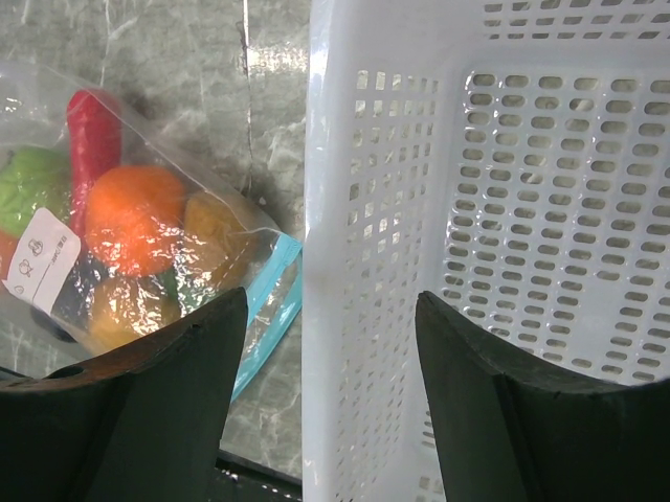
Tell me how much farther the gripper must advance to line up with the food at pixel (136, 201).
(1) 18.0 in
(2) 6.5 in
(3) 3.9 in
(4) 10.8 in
3
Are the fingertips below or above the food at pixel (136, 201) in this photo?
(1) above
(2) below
2
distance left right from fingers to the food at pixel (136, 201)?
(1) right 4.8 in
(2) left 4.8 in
2
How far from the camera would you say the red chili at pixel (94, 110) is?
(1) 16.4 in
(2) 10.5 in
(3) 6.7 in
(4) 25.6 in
2
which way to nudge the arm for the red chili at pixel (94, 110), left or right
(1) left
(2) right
1
